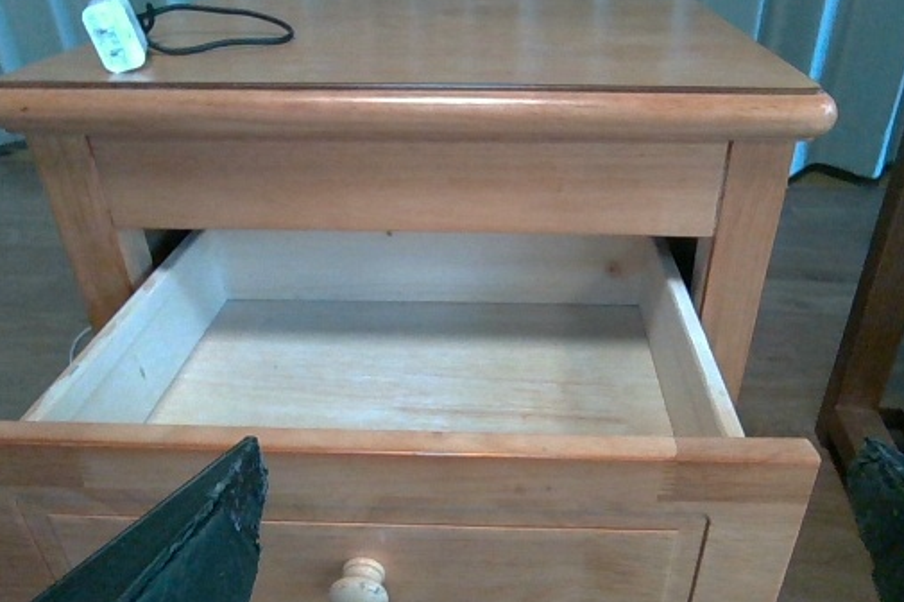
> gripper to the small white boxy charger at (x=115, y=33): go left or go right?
left
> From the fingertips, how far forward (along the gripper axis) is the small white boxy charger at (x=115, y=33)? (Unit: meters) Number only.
0.345
